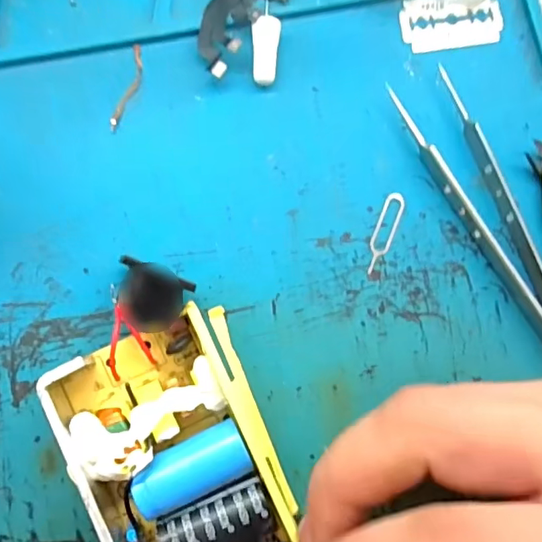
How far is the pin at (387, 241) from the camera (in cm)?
19.6
